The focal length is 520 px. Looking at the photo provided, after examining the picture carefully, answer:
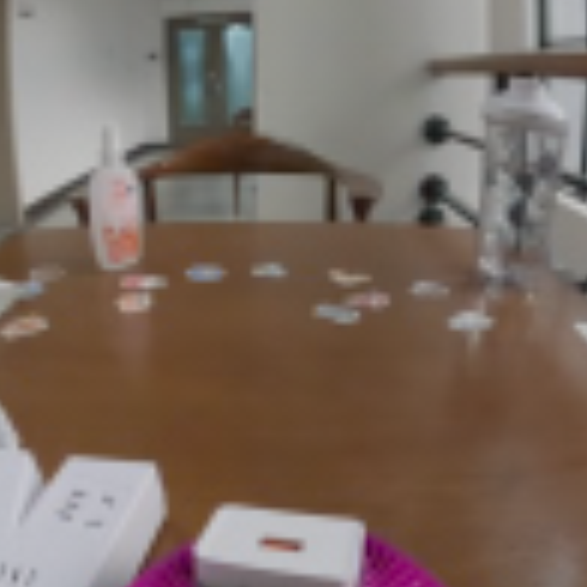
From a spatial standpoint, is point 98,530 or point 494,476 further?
point 494,476

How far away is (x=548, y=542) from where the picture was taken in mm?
205

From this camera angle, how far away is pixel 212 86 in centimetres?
705.3

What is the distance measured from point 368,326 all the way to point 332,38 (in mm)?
1344

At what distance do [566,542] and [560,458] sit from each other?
0.216ft

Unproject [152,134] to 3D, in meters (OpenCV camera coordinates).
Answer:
(-1.965, -2.273, 7.022)

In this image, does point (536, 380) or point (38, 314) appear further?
point (38, 314)

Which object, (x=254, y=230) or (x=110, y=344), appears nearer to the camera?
(x=110, y=344)

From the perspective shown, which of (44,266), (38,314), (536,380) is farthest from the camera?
(44,266)

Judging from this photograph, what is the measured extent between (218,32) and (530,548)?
7.683m

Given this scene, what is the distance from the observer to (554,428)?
0.947 ft

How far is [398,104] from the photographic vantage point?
149.3cm

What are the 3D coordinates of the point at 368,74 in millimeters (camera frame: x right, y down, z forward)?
(230, -663, 1481)

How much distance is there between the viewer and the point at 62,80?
435.4 cm

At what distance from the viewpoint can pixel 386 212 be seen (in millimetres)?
1622

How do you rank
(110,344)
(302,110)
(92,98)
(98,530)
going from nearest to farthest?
(98,530)
(110,344)
(302,110)
(92,98)

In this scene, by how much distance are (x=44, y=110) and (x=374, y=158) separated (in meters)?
3.685

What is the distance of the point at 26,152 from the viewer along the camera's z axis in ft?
12.421

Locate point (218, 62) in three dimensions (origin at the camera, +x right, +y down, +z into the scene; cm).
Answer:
(-102.7, -329.3, 690.4)

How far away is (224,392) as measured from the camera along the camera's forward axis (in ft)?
1.075

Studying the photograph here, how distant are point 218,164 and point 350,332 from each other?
0.909 meters

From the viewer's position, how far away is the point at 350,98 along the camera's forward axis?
1.522 meters

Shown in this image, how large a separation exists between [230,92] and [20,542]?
7515 millimetres
